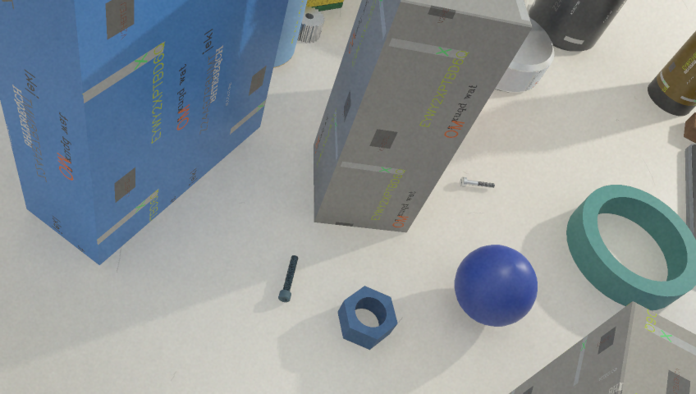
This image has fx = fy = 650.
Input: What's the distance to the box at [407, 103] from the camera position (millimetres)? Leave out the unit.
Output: 361
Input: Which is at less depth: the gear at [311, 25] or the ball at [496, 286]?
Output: ball
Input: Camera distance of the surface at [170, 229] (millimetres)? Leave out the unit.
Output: 423
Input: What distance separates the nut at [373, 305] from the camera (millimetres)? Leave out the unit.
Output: 419
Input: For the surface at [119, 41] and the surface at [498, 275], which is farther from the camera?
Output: surface at [498, 275]
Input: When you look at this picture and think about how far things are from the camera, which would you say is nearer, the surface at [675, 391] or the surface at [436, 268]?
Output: surface at [675, 391]
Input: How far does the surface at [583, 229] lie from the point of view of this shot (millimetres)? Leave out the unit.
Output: 487
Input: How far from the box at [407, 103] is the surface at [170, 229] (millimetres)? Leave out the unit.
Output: 178
